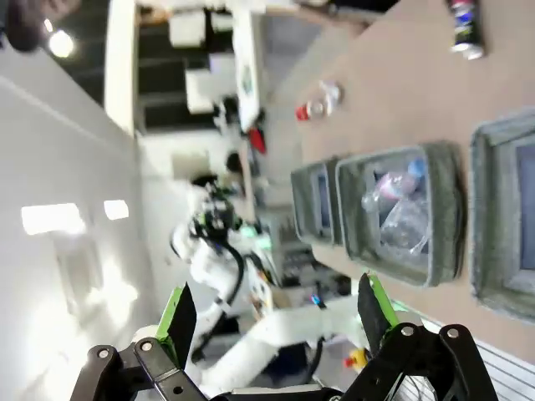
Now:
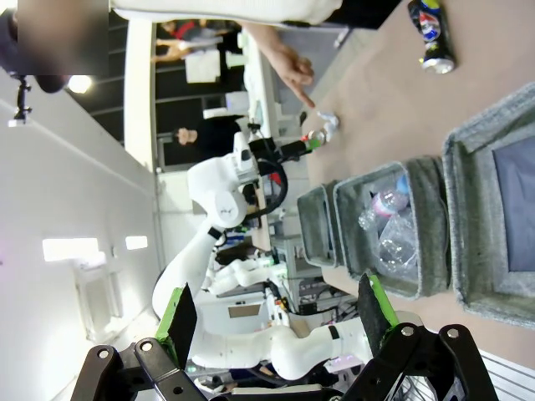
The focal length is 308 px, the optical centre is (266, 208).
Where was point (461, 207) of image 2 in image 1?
[481, 201]
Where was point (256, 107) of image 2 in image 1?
[244, 73]
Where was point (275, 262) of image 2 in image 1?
[257, 232]
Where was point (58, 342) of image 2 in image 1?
[40, 316]
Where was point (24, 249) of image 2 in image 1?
[4, 221]
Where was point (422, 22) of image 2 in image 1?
[456, 5]
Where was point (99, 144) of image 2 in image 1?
[80, 109]
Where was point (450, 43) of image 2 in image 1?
[482, 29]
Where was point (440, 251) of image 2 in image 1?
[451, 242]
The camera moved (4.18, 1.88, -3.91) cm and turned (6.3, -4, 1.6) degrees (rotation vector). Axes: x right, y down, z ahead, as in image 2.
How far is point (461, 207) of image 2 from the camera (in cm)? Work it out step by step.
Same point in image 1: (481, 201)
Lens distortion: too large to triangulate
Estimated depth ≈ 33.1 cm
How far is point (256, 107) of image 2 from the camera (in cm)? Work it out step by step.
Same point in image 1: (244, 73)
Lens distortion: too large to triangulate
Estimated depth ≈ 203.5 cm
